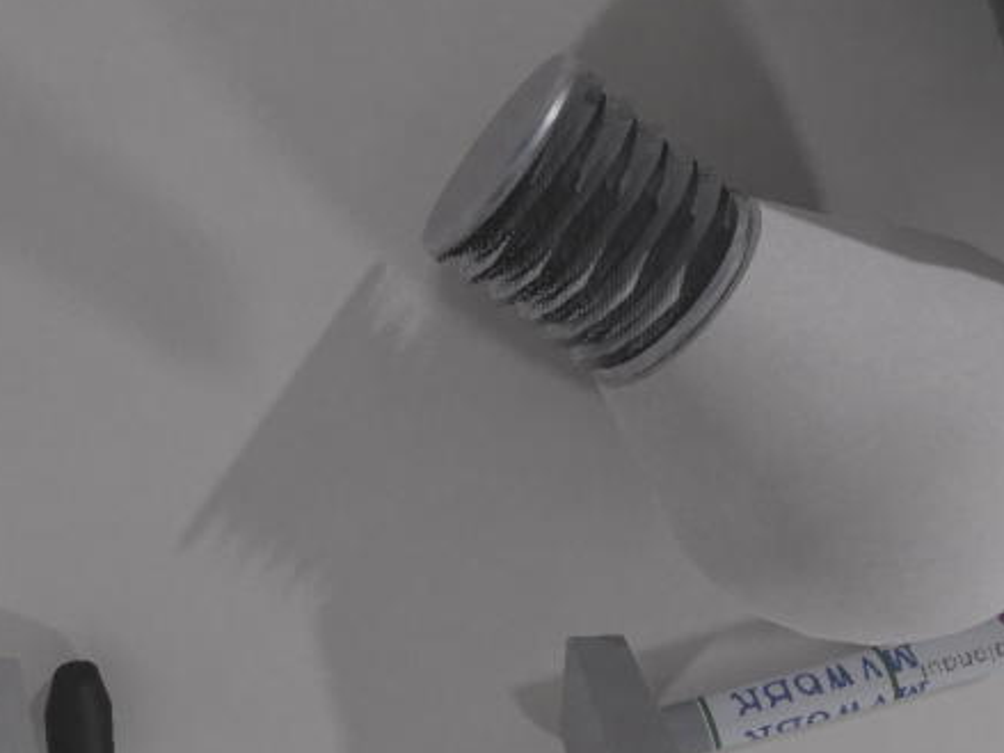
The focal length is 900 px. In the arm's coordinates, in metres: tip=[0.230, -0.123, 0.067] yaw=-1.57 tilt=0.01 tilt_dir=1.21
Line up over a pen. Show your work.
Pen: pixel (881, 674)
Going straight down, the gripper lands at: (314, 567)
Offset right in the image ~ 0.091 m
Offset up in the image ~ -0.018 m
Image right, in the arm's axes = (cos(yaw), sin(yaw)) = (cos(-1.57), sin(-1.57)) = (0.001, -1.000)
Image up, in the arm's axes = (-sin(yaw), cos(yaw)) = (1.000, 0.001)
Move = offset right * image right + offset up * image up = 0.091 * (0.001, -1.000) + (-0.018) * (1.000, 0.001) = (-0.018, -0.091) m
New position = tip + move = (0.230, -0.123) + (-0.018, -0.091) = (0.212, -0.214) m
Length of the move = sqrt((-0.018)**2 + (-0.091)**2) = 0.093 m
Lined up before moving (within 0.02 m)? 0.093 >= 0.02, so no
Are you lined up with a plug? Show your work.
Plug: pixel (81, 742)
Going straight down, the gripper lands at: (314, 567)
Offset right in the image ~ -0.037 m
Offset up in the image ~ -0.024 m
Image right, in the arm's axes = (cos(yaw), sin(yaw)) = (cos(-1.57), sin(-1.57)) = (0.001, -1.000)
Image up, in the arm's axes = (-sin(yaw), cos(yaw)) = (1.000, 0.001)
Move = offset right * image right + offset up * image up = -0.037 * (0.001, -1.000) + (-0.024) * (1.000, 0.001) = (-0.024, 0.037) m
New position = tip + move = (0.230, -0.123) + (-0.024, 0.037) = (0.206, -0.086) m
Length of the move = sqrt((-0.024)**2 + 0.037**2) = 0.044 m
Lined up (within 0.02 m)? 0.044 >= 0.02, so no
